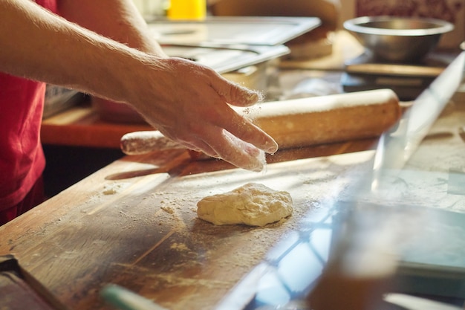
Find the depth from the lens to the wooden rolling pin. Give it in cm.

It's about 123.8 centimeters away.

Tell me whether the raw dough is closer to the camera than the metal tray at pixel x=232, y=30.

yes

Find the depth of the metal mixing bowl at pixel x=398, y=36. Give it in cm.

It's 156.1 centimeters away.

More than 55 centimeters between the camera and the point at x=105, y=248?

yes

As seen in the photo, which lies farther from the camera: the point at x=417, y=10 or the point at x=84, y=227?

The point at x=417, y=10 is the farther one.

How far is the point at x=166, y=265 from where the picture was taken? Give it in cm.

Somewhere near 92.9 centimeters.

